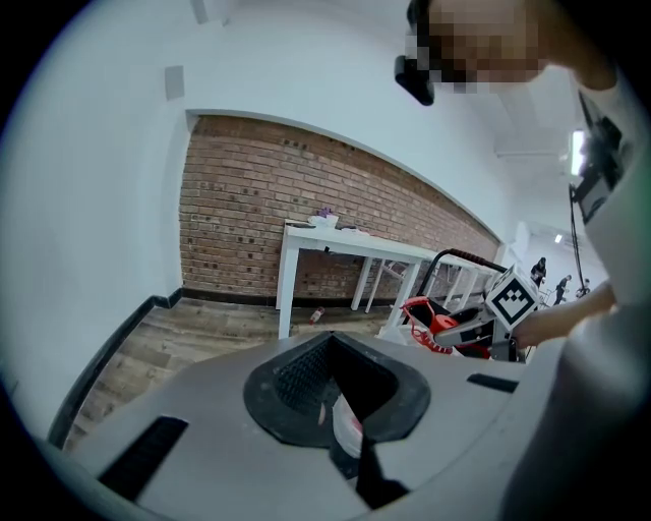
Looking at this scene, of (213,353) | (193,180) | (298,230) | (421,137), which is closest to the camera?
(298,230)

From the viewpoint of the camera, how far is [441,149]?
3.759 feet

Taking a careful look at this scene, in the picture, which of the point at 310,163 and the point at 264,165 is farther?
the point at 310,163

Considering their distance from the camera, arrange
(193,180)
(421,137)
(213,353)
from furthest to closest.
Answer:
(421,137) > (193,180) > (213,353)

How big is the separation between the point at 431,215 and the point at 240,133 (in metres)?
1.94

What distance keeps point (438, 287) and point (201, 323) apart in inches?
107.18

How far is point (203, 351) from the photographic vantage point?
65.8 cm

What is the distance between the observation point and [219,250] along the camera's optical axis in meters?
1.01

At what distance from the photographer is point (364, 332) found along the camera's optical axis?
3.865ft

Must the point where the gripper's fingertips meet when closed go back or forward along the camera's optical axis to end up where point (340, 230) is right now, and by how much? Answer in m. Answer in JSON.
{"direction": "forward", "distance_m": 0.927}

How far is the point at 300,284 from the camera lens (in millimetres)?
1286

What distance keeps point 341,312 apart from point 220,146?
5.440 ft

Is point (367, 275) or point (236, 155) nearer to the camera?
point (236, 155)

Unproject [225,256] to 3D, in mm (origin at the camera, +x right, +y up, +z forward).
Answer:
(-783, 16, 1035)

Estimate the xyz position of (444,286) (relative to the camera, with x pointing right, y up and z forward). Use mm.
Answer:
(1740, -417, 2001)

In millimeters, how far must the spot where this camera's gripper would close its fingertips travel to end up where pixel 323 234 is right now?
550

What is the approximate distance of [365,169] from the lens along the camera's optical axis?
3.764 ft

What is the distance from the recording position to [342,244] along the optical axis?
25.76 inches

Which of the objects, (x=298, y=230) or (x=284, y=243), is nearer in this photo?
(x=298, y=230)

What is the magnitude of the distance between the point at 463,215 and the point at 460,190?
19.90 inches

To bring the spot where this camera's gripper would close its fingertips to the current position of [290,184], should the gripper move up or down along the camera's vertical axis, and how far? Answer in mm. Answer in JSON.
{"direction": "up", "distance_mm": 588}

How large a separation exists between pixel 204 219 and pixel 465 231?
304.1 cm

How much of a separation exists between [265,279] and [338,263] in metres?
0.62

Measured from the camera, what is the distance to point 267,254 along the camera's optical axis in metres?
1.13

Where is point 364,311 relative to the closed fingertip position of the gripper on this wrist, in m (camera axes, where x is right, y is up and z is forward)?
(0.348, -0.477, 1.365)

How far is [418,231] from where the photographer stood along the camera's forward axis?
4.956ft

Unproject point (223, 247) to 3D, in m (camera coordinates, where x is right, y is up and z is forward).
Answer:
(-0.784, 0.084, 1.010)
